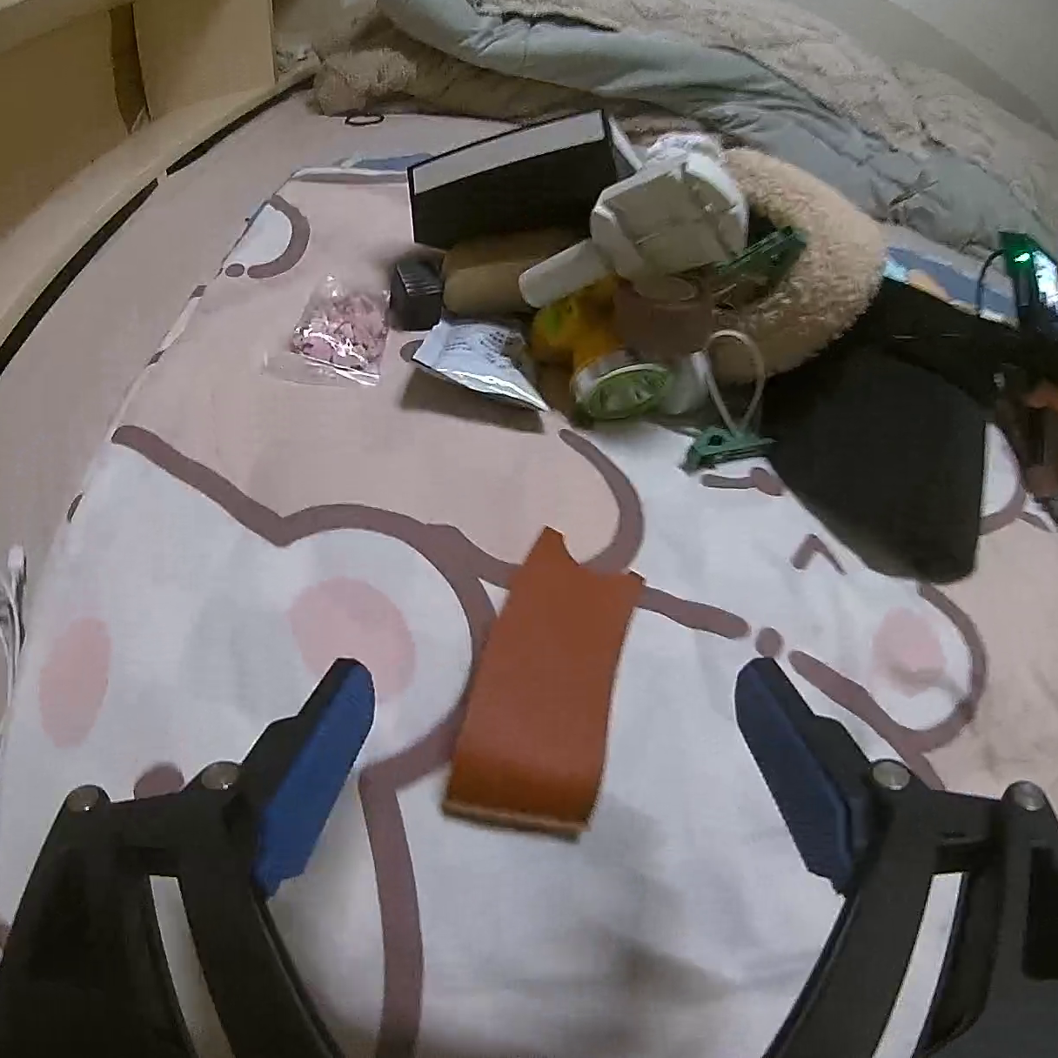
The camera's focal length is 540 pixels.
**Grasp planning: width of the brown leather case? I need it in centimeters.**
4.5 cm

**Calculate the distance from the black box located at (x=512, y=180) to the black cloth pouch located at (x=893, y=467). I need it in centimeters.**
23.4 cm

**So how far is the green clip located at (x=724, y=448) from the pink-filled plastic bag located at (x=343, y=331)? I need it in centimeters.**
20.1 cm

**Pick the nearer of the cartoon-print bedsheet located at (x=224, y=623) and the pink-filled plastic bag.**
the cartoon-print bedsheet

